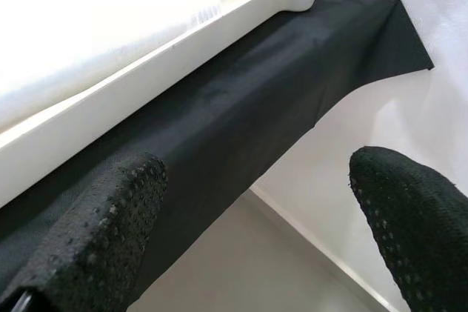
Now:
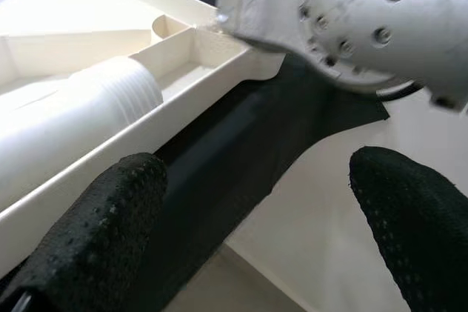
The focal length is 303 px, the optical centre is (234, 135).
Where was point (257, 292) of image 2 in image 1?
[287, 235]
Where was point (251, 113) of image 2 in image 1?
[286, 43]
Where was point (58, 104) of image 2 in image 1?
[126, 16]
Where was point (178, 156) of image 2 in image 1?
[219, 74]
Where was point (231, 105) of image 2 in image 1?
[268, 36]
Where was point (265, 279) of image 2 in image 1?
[295, 224]
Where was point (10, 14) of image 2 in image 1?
out of view
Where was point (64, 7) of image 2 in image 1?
out of view
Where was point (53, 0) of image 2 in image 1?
out of view
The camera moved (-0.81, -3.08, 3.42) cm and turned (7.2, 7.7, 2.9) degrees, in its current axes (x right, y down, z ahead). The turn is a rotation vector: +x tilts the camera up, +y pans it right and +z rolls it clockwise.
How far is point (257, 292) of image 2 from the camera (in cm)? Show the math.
Match in image 1: (287, 235)
Lens distortion: small
Corrected for the turn = (287, 235) rotated by (-7.2, -7.7, -2.9) degrees = (253, 275)
Disparity in y = 275 − 292 = -17 px
Pixels from centre = 275 − 135 = 140 px
Depth = (focal length × move down − pixels from centre × move ahead) / disparity = (303 × (-3.08) − 140 × 3.42) / (-17) = (-933.24 − 478.8) / (-17) = -1412.04 / (-17) = 83.1 cm
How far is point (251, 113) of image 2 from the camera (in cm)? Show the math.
Match in image 1: (286, 43)
Lens distortion: small
Corrected for the turn = (286, 43) rotated by (-7.2, -7.7, -2.9) degrees = (240, 83)
Disparity in y = 83 − 113 = -30 px
Pixels from centre = 83 − 135 = -52 px
Depth = (focal length × move down − pixels from centre × move ahead) / disparity = (303 × (-3.08) − (-52) × 3.42) / (-30) = (-933.24 − (-177.84)) / (-30) = -755.4 / (-30) = 25.2 cm
